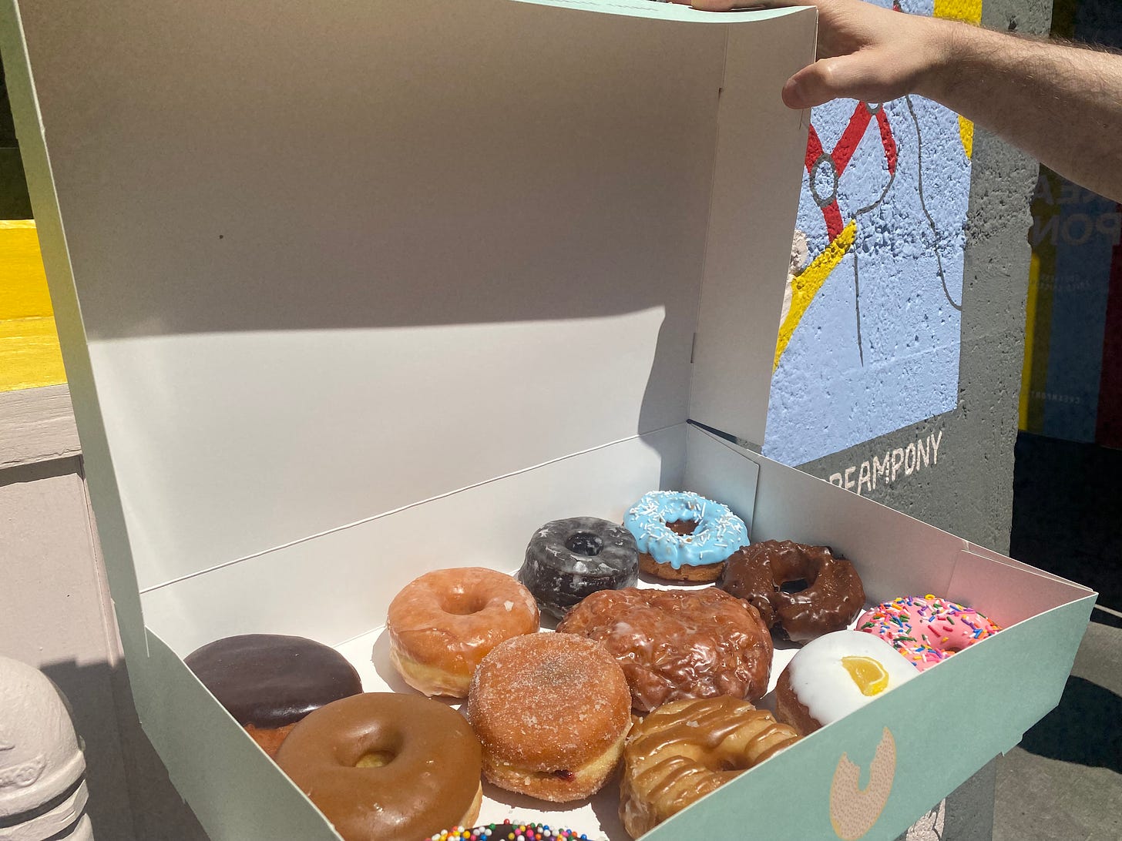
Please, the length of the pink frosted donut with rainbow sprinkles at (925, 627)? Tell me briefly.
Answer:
Roughly 8.4 cm at its longest.
